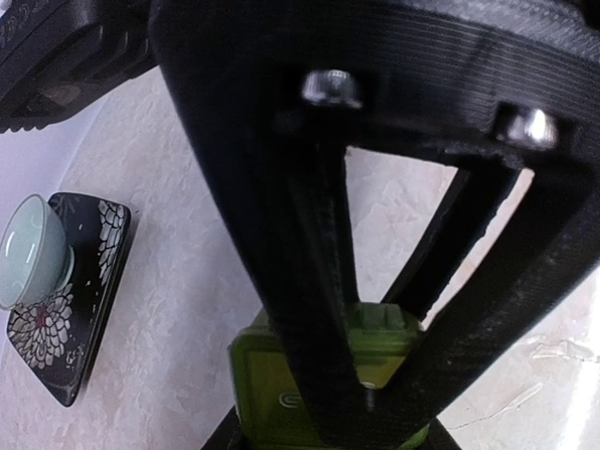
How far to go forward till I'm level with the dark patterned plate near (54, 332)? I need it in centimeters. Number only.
15.5
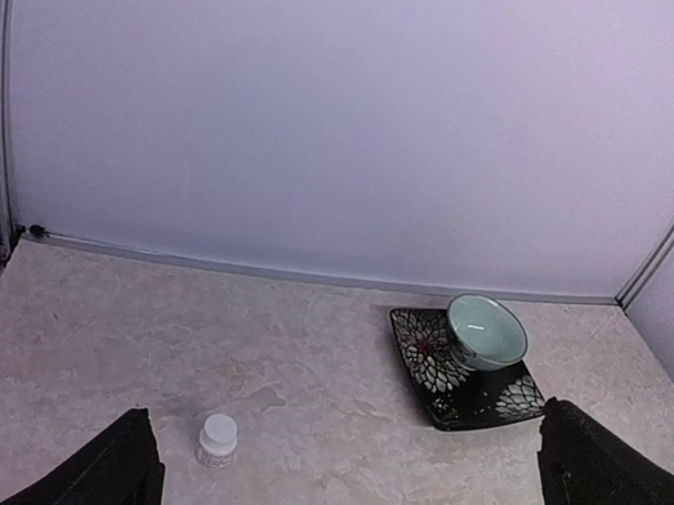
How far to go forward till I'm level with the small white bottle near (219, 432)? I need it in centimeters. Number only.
16.4
